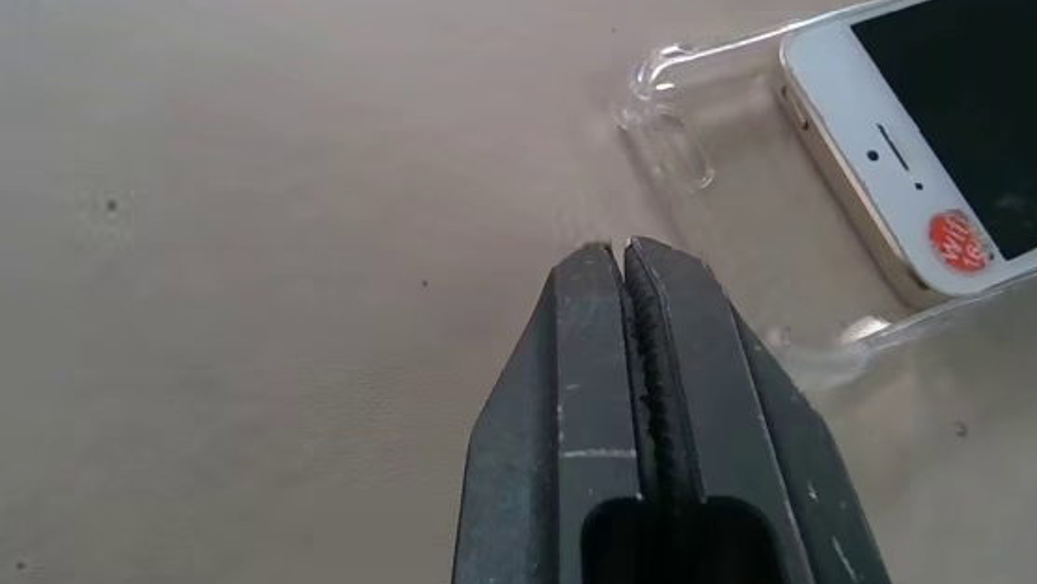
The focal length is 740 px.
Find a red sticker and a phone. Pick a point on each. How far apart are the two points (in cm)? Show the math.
Red sticker: pixel (955, 243), depth ~ 12.0 cm
Phone: pixel (968, 112), depth ~ 13.1 cm
Difference in the image plane ~ 2.5 cm
Depth difference = 13.1 - 12.0 = 1.1 cm
Distance = sqrt(difference in the image plane**2 + depth difference**2) = sqrt(2.5**2 + 1.1**2) = 2.7 cm
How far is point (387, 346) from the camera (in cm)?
10.7
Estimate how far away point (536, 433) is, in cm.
6.4
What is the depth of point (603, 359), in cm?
7.0
